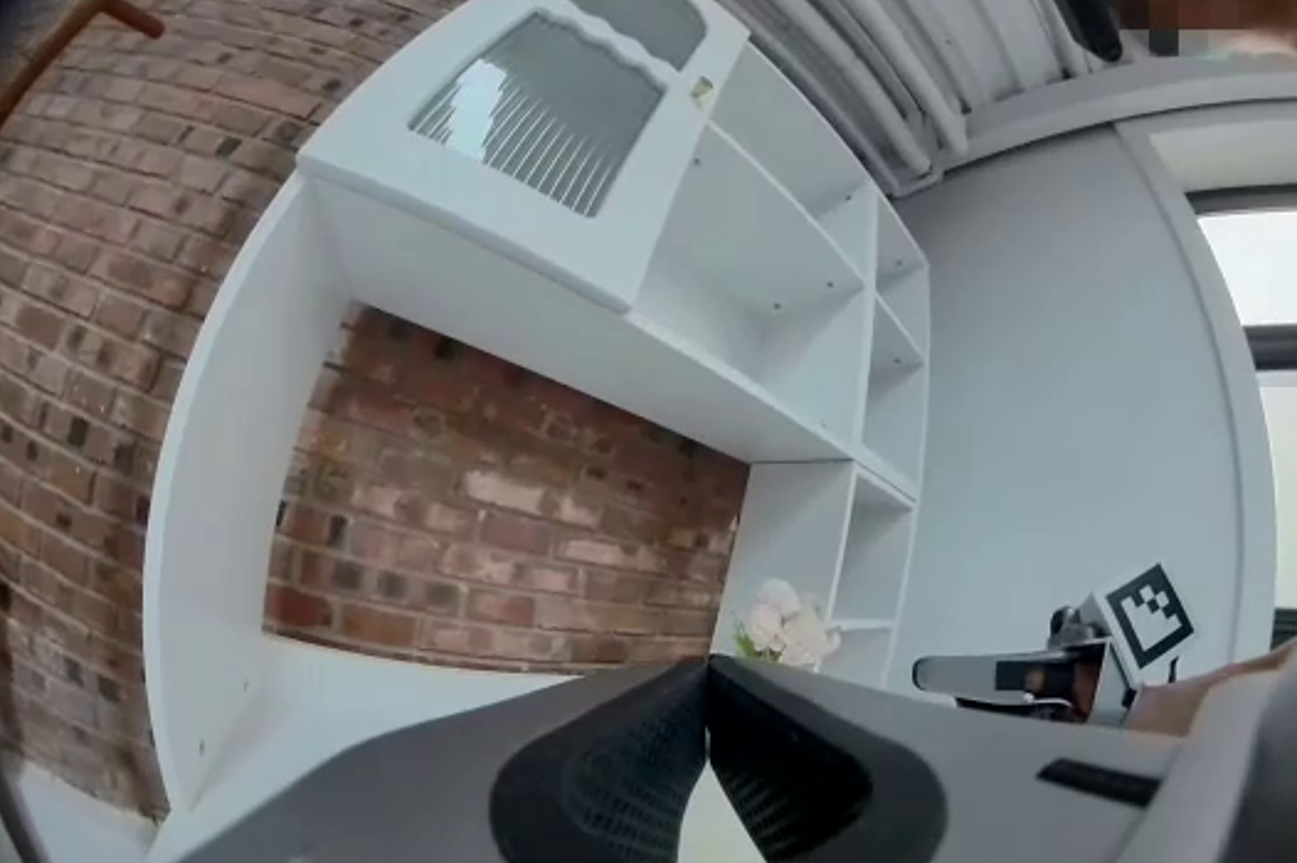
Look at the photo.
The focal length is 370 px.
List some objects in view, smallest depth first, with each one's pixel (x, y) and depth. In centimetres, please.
1. white flower: [810, 642]; 42.4 cm
2. white flower: [763, 627]; 43.4 cm
3. white flower: [780, 595]; 47.2 cm

